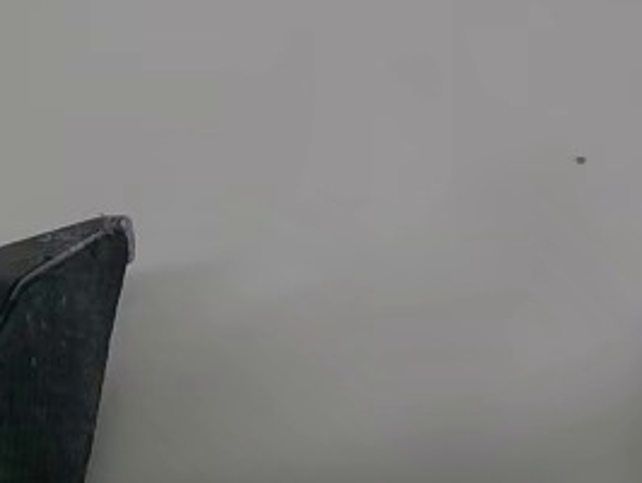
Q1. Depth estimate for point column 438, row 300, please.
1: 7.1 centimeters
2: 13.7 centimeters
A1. 2: 13.7 centimeters

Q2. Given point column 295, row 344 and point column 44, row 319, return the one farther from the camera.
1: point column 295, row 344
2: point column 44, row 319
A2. 1: point column 295, row 344

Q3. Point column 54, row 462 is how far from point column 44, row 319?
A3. 1.2 centimeters

